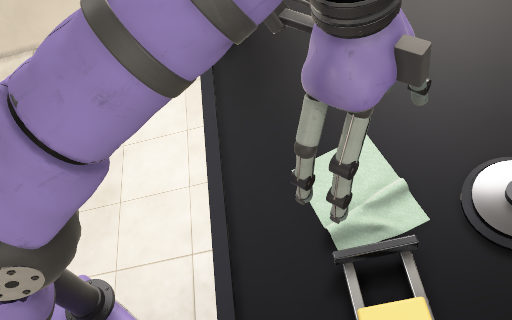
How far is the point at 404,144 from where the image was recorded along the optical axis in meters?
0.855

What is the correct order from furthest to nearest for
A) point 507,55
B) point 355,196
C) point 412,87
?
point 507,55 → point 355,196 → point 412,87

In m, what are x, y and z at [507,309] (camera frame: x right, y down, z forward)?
(0.356, 0.212, 0.662)

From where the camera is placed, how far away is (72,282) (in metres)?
0.731

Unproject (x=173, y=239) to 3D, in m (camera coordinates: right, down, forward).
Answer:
(-0.312, 0.301, 1.766)

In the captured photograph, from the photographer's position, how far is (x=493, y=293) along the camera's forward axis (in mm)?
678

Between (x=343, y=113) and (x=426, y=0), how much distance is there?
0.366 m

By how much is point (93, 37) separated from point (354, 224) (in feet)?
1.989

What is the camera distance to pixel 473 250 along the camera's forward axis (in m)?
0.719

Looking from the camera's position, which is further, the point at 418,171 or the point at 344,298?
the point at 418,171

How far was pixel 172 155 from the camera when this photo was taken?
200.4 cm

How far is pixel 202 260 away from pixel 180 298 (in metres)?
0.151

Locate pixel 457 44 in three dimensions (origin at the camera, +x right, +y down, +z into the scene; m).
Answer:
(0.415, -0.238, 0.962)

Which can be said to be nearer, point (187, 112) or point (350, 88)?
point (350, 88)

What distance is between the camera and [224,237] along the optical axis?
2.678 feet

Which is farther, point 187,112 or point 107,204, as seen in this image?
point 187,112

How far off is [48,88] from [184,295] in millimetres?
1473

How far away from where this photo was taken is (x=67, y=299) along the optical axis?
731mm

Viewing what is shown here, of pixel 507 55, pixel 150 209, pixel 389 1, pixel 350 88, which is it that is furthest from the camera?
pixel 150 209

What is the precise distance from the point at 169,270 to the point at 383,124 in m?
1.085

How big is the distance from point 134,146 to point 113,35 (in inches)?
74.93

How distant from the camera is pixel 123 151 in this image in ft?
6.830

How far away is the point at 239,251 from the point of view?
31.81 inches
